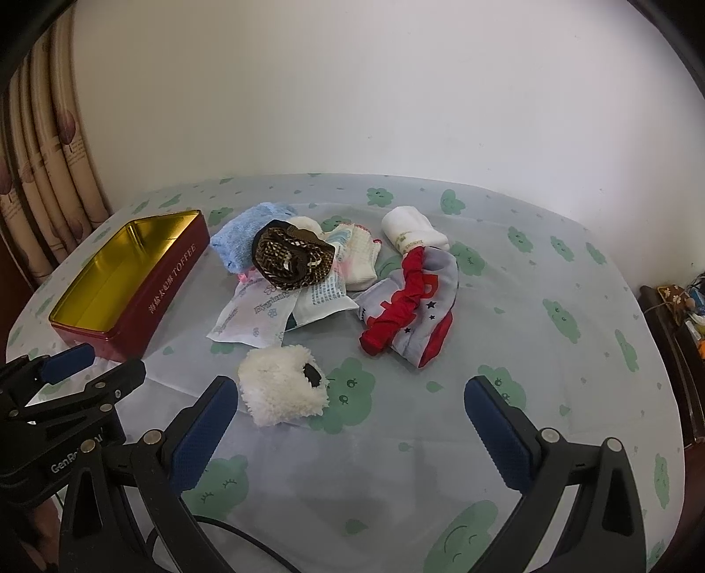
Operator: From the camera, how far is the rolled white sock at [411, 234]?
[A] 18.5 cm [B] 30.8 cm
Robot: B
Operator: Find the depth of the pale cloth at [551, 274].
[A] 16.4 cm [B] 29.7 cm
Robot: B
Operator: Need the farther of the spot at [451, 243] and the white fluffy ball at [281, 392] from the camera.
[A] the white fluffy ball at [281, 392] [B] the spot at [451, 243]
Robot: B
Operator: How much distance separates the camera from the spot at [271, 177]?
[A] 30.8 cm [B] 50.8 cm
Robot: B
